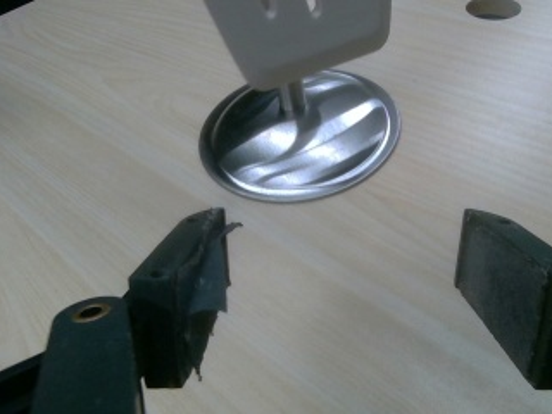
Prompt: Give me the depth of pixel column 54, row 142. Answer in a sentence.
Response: The camera is 32.3 cm from pixel column 54, row 142.

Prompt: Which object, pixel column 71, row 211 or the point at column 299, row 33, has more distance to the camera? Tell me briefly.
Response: Pixel column 71, row 211, by depth.

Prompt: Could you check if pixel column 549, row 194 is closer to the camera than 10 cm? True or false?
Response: false

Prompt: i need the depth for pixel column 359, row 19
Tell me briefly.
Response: 12.4 cm, roughly.

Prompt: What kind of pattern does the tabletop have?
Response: The tabletop has a light wood-grain pattern.

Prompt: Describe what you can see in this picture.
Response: Your two dark gripper fingers are open over a light wooden table, with a shiny round metal piece and a pale slotted utensil head ahead of them.

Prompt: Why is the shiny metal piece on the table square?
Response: It isn't square; it's round.

